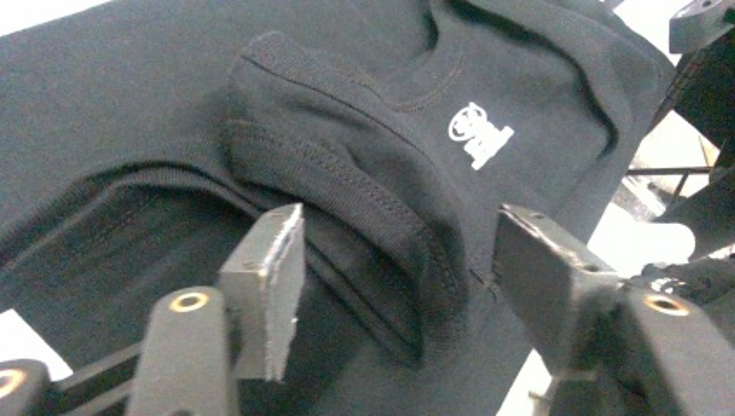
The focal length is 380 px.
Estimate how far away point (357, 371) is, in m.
0.126
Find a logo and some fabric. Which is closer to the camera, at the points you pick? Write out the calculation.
Logo: pixel (479, 134), depth ≈ 16.3 cm
Fabric: pixel (347, 200), depth ≈ 11.7 cm
Compare the depths: 11.7 < 16.3
Answer: fabric
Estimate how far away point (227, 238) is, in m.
0.130
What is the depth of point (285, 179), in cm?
11.6
